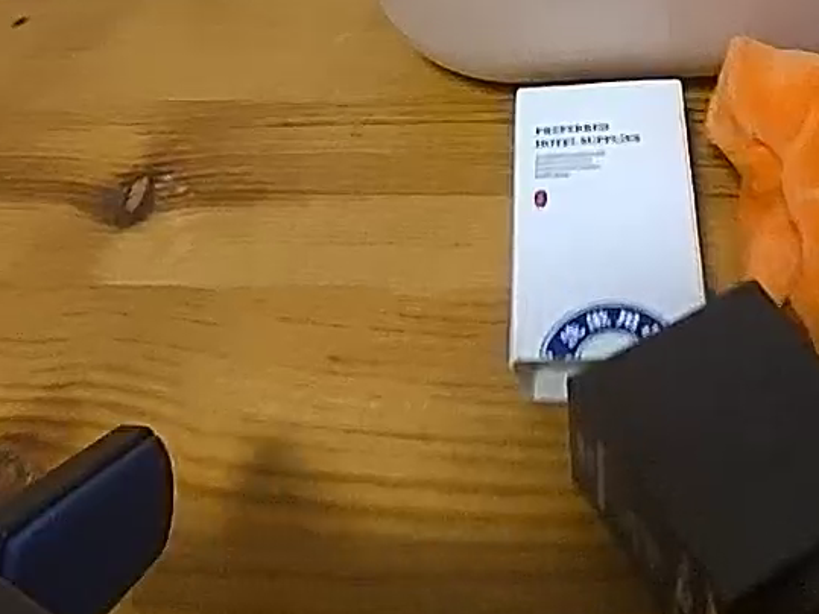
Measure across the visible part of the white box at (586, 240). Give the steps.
Real span ≈ 3.2 cm
Edge pixels: (511, 240), (699, 240)
Span in the image = 699 - 511 = 188 px
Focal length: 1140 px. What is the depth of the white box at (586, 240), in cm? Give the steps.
Distance = focal length * real span / span in the image = 1140 * 3.2 / 188 = 19.4 cm
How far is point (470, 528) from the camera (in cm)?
17.5
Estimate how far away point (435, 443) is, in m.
0.185
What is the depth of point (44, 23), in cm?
26.2
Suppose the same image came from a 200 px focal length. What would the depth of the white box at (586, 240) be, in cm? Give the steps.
Distance = focal length * real span / span in the image = 200 * 3.2 / 188 = 3.4 cm
